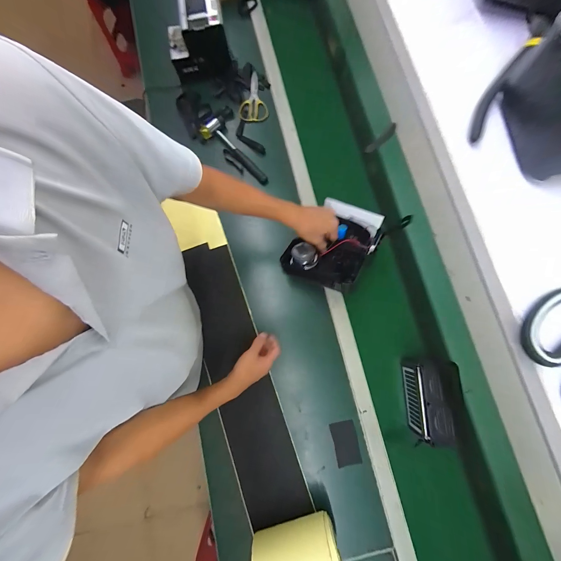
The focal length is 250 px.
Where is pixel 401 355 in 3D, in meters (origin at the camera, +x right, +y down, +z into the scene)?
(0.310, 0.191, 0.642)

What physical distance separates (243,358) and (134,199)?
383mm

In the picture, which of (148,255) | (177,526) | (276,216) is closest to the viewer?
(148,255)

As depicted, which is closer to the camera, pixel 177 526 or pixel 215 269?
pixel 215 269

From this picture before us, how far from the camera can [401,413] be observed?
0.614m

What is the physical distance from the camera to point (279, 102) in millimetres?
808

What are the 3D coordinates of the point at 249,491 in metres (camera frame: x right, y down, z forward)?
(-0.072, 0.492, 0.593)

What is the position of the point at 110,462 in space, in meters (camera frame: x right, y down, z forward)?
(-0.241, 0.260, 0.365)

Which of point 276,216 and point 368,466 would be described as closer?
point 276,216

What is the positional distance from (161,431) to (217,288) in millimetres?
353

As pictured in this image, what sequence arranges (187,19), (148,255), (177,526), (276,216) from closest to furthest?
(148,255) → (276,216) → (187,19) → (177,526)

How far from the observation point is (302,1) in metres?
0.812

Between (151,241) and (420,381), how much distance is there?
0.598m

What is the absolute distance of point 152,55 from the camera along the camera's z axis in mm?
1136

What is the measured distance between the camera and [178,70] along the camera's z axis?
782 mm

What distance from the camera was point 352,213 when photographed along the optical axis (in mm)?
591

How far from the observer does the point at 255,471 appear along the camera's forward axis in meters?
0.603

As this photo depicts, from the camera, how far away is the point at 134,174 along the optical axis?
10.14 inches

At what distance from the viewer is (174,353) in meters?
0.377

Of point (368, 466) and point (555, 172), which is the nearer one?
point (555, 172)

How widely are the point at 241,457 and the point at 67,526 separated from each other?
399mm

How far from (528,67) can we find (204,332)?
2.227ft

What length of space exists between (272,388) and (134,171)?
1.863 ft
